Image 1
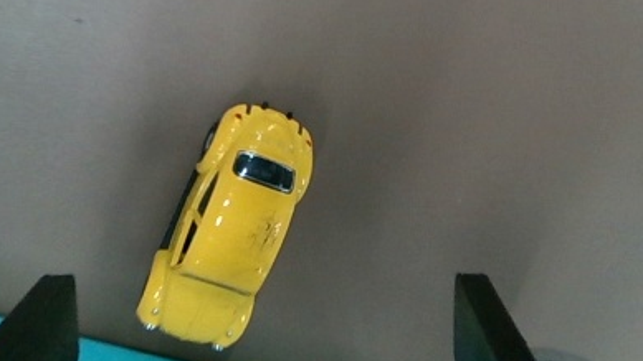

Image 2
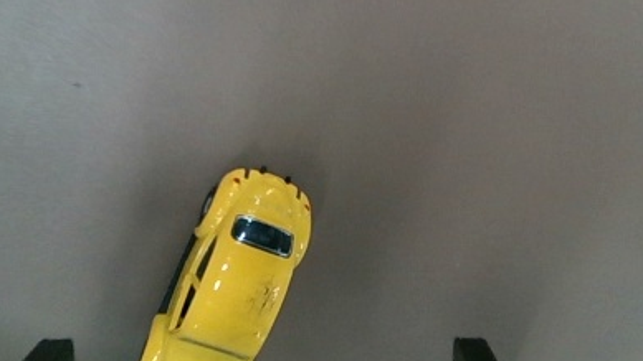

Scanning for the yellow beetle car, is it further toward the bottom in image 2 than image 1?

yes

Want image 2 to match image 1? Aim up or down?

down

